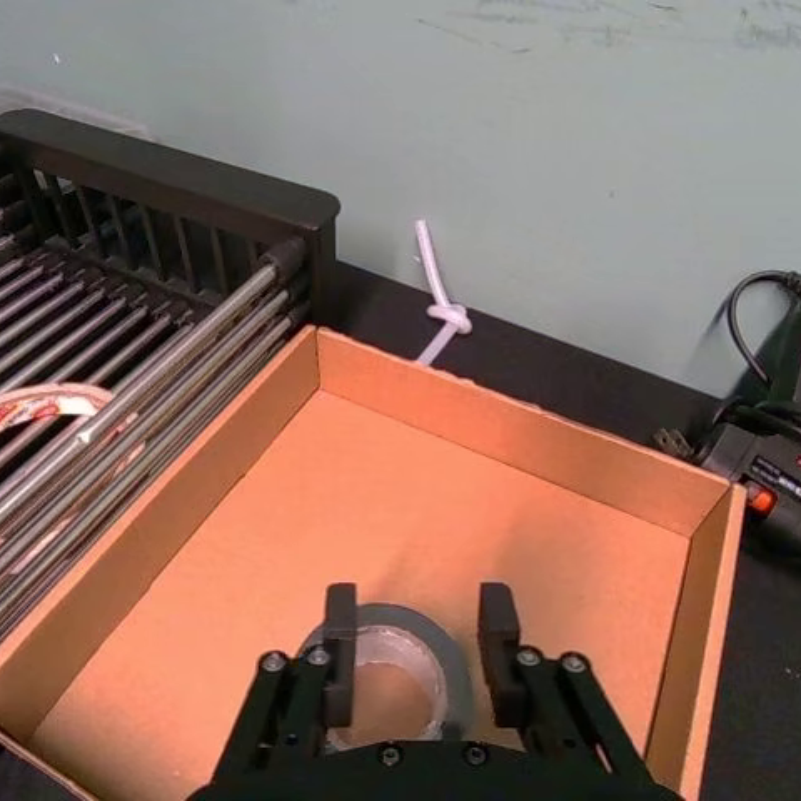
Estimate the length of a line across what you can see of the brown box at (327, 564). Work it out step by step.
Physical span ≈ 22.5 cm
Endpoints: (77, 565), (732, 563)
Apparent span = √((732 − 77)² + (565 − 563)²) = 655 px
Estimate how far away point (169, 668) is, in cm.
23.4
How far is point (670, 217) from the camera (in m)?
0.307
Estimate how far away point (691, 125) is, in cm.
27.8
